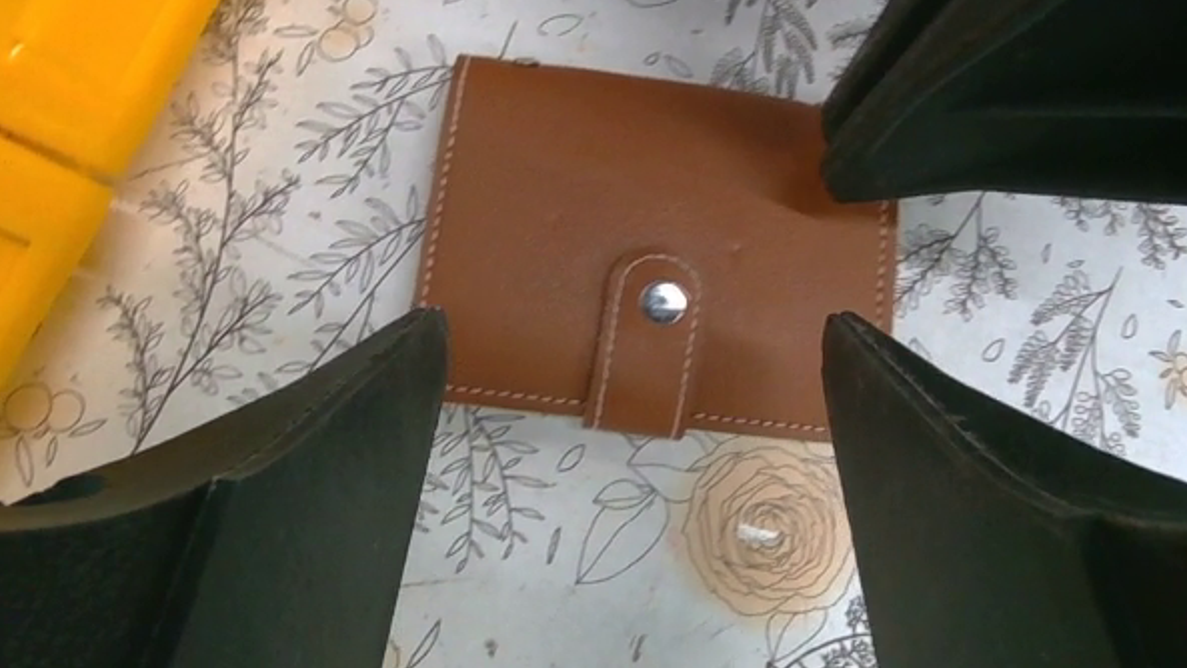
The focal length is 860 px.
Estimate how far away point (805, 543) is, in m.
0.194
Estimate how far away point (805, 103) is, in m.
0.218
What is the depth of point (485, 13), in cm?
21.5
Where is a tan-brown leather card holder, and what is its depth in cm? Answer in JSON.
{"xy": [647, 257], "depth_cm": 18.5}
